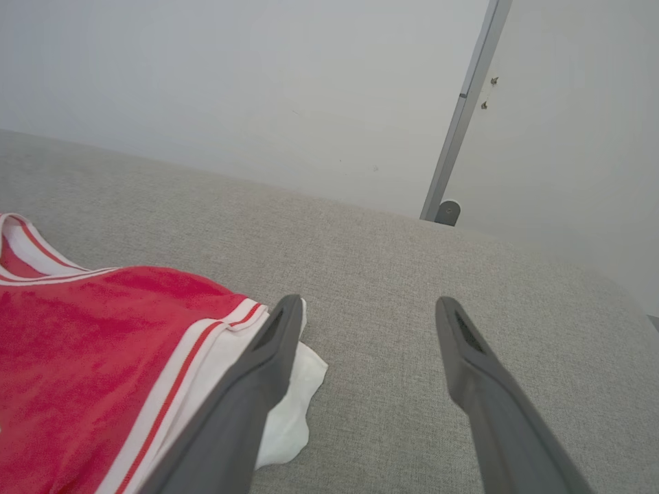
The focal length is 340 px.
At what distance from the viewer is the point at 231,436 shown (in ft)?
0.222

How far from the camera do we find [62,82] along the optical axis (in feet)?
2.116

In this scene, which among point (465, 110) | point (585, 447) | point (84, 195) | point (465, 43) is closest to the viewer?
point (585, 447)

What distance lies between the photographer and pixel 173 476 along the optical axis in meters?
0.057

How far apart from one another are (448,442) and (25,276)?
1.013 feet

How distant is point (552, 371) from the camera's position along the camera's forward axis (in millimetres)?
248

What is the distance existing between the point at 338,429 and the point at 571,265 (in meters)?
0.340

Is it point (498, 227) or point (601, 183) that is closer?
point (601, 183)

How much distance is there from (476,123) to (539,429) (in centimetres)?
61.8

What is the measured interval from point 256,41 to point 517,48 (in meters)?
0.399

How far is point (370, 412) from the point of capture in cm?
20.8

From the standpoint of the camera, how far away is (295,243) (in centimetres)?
31.9

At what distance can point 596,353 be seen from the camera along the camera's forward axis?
268mm

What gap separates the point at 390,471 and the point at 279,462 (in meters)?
0.062

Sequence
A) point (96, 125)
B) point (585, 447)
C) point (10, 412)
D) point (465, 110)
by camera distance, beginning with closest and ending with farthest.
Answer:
point (10, 412)
point (585, 447)
point (465, 110)
point (96, 125)

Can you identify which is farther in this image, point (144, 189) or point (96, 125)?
point (96, 125)

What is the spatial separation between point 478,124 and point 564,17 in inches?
7.53

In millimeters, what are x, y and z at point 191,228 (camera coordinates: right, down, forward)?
(-123, -16, 317)

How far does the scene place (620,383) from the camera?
0.815 feet

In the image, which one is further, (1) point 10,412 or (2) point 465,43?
(2) point 465,43

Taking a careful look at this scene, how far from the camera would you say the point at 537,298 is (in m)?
0.311

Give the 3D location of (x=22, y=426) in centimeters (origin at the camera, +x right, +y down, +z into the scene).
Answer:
(-15.0, 8.8, 17.3)

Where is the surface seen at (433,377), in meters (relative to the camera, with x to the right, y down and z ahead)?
(0.072, 0.091, 0.230)
